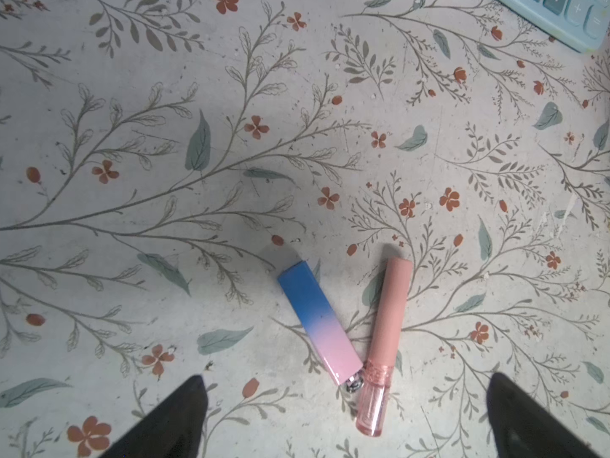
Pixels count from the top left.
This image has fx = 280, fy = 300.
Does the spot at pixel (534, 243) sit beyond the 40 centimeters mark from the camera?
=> Nope
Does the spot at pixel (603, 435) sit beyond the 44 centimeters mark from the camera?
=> Nope
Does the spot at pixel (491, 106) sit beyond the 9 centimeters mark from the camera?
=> Yep
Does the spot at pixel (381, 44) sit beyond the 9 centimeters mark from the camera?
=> Yep
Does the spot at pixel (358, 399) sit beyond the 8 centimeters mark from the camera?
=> Yep
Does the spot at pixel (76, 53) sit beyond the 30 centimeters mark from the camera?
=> Nope
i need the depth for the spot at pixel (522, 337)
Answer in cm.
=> The depth is 19.7 centimeters.
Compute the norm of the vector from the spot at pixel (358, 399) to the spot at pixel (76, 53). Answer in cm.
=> I'd say 25.5 centimeters.
